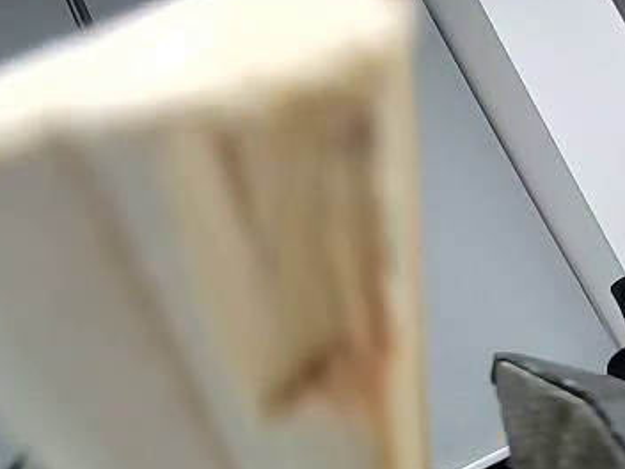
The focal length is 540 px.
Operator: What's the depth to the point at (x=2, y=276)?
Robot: 60 mm
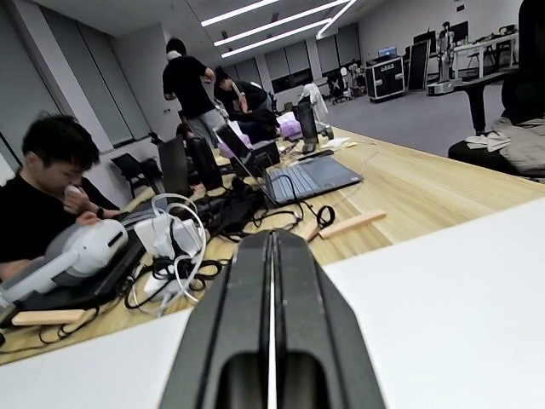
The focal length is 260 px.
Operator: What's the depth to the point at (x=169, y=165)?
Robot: 927 mm
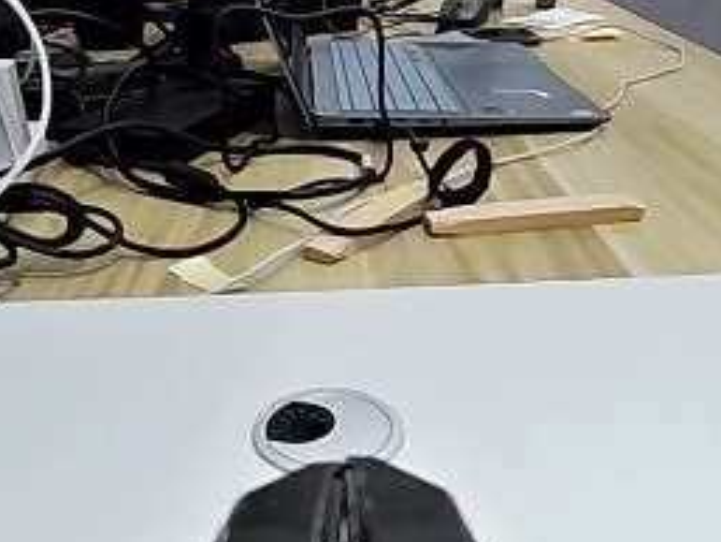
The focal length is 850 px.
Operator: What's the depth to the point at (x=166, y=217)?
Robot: 551 mm
